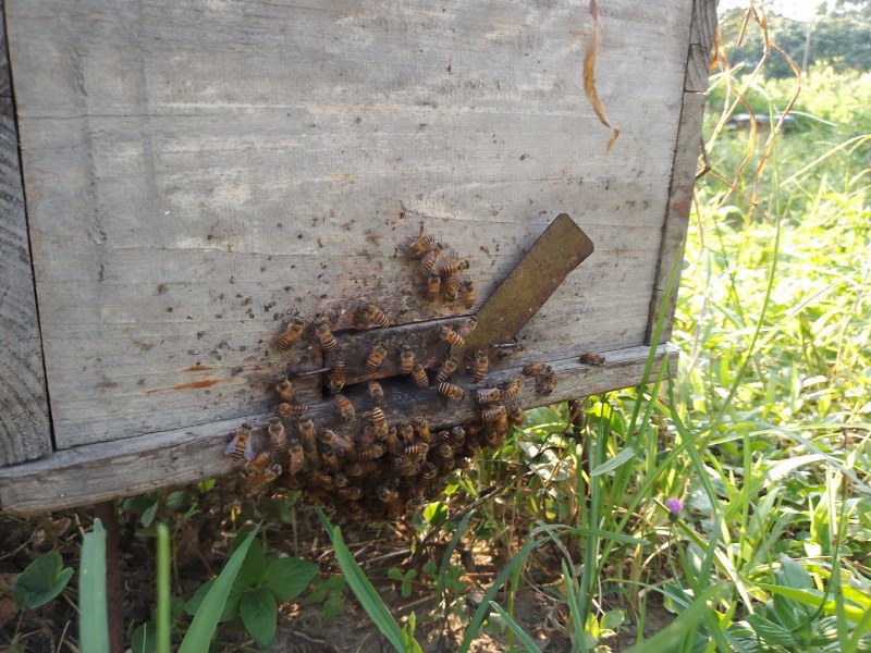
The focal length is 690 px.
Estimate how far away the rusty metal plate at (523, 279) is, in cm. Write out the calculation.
Edges: (579, 227), (460, 357)
Actual size ≈ 8.5 cm
Apparent size = √((579 − 460)² + (357 − 227)²) = 176 px
Depth = focal length × actual size / apparent size = 690 × 8.5 / 176 = 33.3 cm
